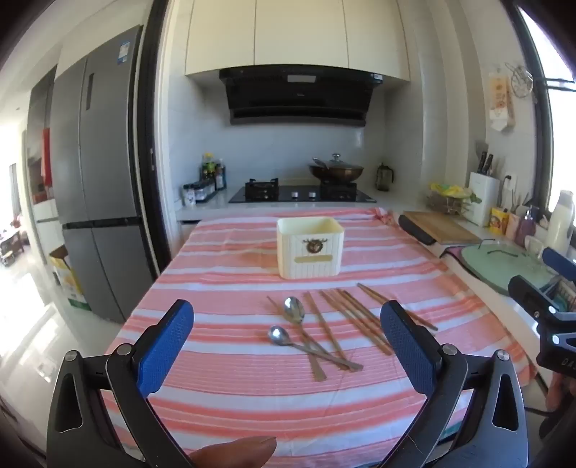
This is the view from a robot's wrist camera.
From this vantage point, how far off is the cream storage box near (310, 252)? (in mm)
534

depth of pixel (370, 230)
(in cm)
86.6

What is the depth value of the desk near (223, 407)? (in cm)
24.3

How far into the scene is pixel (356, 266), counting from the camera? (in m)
0.614

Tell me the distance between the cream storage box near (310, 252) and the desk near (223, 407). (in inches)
15.3

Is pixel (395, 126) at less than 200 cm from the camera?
yep

